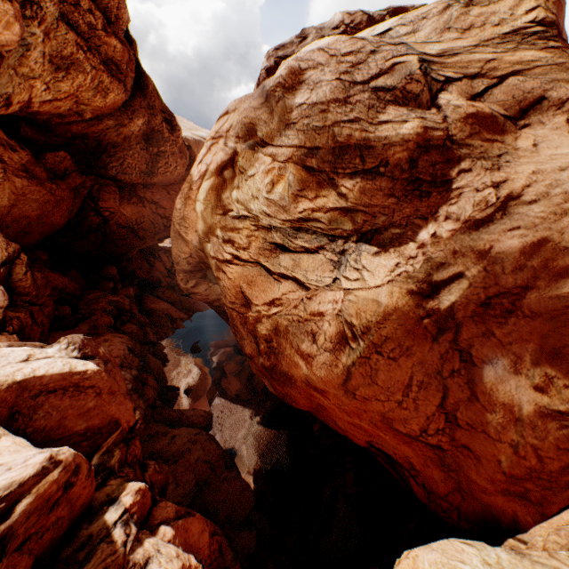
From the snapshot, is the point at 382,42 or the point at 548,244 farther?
the point at 382,42

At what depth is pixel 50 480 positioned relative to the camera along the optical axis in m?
6.27

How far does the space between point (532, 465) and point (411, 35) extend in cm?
2202

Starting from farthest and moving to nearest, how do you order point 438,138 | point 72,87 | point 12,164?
point 12,164 > point 72,87 > point 438,138

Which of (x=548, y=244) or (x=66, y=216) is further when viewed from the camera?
(x=66, y=216)

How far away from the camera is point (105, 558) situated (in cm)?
738

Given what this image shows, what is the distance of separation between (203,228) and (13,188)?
62.3ft

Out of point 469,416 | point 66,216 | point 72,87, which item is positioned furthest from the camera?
point 66,216

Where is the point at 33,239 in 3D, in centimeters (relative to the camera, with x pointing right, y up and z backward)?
(-2430, 434, -2753)

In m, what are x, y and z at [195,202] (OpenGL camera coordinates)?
(-5.32, 4.90, -16.94)

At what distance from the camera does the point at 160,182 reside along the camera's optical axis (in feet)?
104

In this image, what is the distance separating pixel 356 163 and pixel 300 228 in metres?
3.93

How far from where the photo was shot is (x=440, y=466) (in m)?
11.2

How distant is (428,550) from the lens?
807 cm

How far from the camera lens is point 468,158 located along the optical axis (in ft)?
38.7

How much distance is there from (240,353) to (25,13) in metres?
34.5

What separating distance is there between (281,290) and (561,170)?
38.6ft

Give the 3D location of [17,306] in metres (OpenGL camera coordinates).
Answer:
(-19.98, -1.63, -21.28)

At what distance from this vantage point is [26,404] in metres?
7.87

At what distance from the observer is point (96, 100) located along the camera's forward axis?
21.5 m

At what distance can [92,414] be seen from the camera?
372 inches

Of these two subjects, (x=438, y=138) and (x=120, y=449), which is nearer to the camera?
(x=120, y=449)

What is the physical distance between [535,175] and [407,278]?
6010 mm
